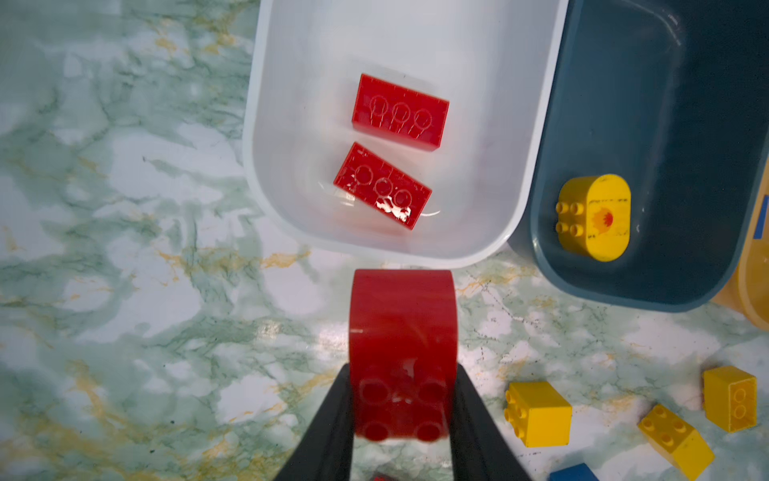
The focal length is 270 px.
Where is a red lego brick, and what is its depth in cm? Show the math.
Position in the image: (399, 114)
Edge pixels: (356, 100), (444, 127)
Apparent size = √((444 - 356)² + (127 - 100)²) = 92 px
Actual size ≈ 6.4 cm
Depth = focal length · actual size / apparent size = 270 · 6.4 / 92 = 18.8 cm
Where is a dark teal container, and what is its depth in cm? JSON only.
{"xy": [658, 112], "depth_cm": 24.1}
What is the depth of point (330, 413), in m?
0.070
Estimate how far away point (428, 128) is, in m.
0.194
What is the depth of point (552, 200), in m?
0.234
